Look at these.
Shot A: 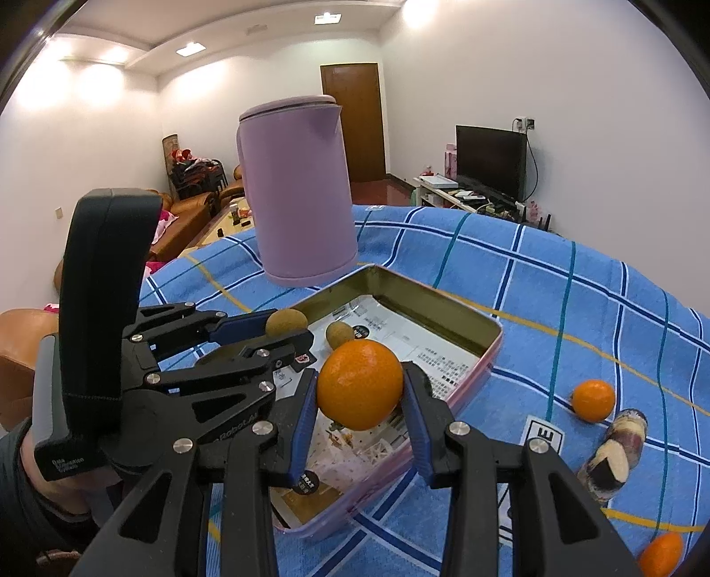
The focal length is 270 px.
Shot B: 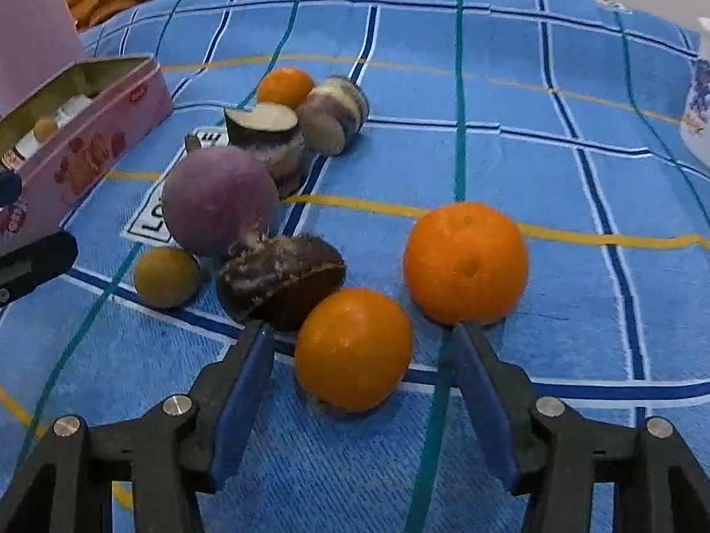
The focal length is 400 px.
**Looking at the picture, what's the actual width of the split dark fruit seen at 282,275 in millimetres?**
About 39mm

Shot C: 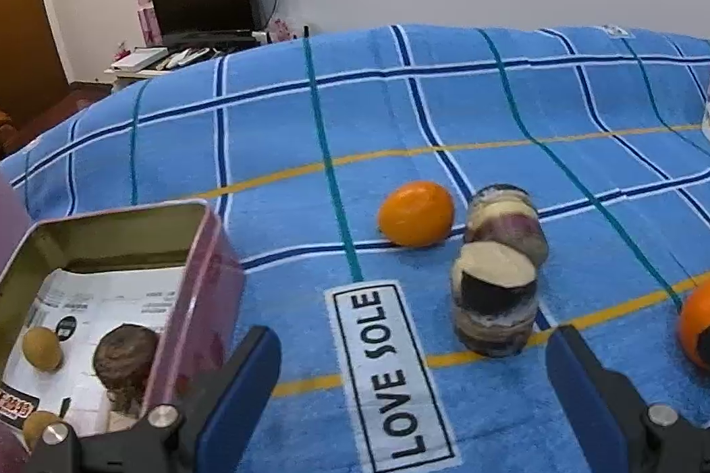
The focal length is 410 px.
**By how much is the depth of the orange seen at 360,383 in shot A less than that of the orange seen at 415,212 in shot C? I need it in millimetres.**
111mm

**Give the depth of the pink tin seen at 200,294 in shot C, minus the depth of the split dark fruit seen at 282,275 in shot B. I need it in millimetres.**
36mm

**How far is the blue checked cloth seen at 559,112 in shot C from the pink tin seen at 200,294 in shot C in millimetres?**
About 301mm

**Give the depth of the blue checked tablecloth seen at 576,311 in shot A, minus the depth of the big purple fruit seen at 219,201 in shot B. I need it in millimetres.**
87mm

